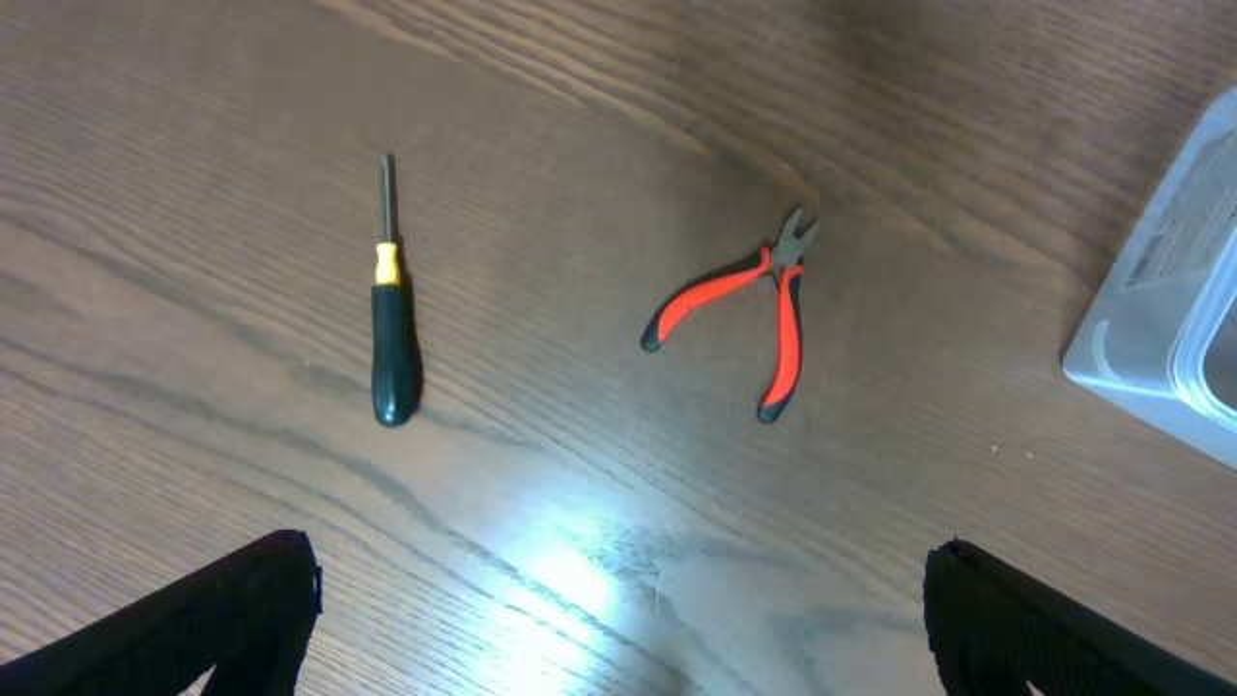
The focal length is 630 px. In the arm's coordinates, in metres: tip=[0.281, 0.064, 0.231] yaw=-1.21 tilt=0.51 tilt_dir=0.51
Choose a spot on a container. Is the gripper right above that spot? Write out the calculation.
Container: pixel (1152, 348)
Going straight down, the gripper lands at: (658, 431)
Error right in the picture ≈ 0.199 m
Error up in the picture ≈ 0.043 m
Picture right, in the arm's axes = (cos(yaw), sin(yaw)) = (cos(-1.21), sin(-1.21)) = (0.353, -0.936)
Picture up, in the arm's axes = (-sin(yaw), cos(yaw)) = (0.936, 0.353)
Move = error right * picture right + error up * picture up = 0.199 * (0.353, -0.936) + 0.043 * (0.936, 0.353) = (0.110, -0.171) m
Target = tip + move = (0.281, 0.064) + (0.110, -0.171) = (0.391, -0.107) m
Distance to move = sqrt(0.110^2 + (-0.171)^2) = 0.203 m
Lined up (within 0.02 m)? 0.203 >= 0.02, so no
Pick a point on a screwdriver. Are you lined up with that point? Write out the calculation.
Screwdriver: pixel (397, 356)
Going straight down, the gripper lands at: (658, 431)
Error right in the picture ≈ -0.139 m
Error up in the picture ≈ 0.039 m
Picture right, in the arm's axes = (cos(yaw), sin(yaw)) = (cos(-1.21), sin(-1.21)) = (0.353, -0.936)
Picture up, in the arm's axes = (-sin(yaw), cos(yaw)) = (0.936, 0.353)
Move = error right * picture right + error up * picture up = -0.139 * (0.353, -0.936) + 0.039 * (0.936, 0.353) = (-0.013, 0.144) m
Target = tip + move = (0.281, 0.064) + (-0.013, 0.144) = (0.268, 0.208) m
Distance to move = sqrt((-0.013)^2 + 0.144^2) = 0.145 m
Lined up (within 0.02 m)? 0.145 >= 0.02, so no
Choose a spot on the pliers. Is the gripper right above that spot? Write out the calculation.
Pliers: pixel (776, 260)
Going straight down, the gripper lands at: (658, 431)
Error right in the picture ≈ 0.061 m
Error up in the picture ≈ 0.091 m
Picture right, in the arm's axes = (cos(yaw), sin(yaw)) = (cos(-1.21), sin(-1.21)) = (0.353, -0.936)
Picture up, in the arm's axes = (-sin(yaw), cos(yaw)) = (0.936, 0.353)
Move = error right * picture right + error up * picture up = 0.061 * (0.353, -0.936) + 0.091 * (0.936, 0.353) = (0.107, -0.025) m
Target = tip + move = (0.281, 0.064) + (0.107, -0.025) = (0.388, 0.039) m
Distance to move = sqrt(0.107^2 + (-0.025)^2) = 0.110 m
Lined up (within 0.02 m)? 0.110 >= 0.02, so no
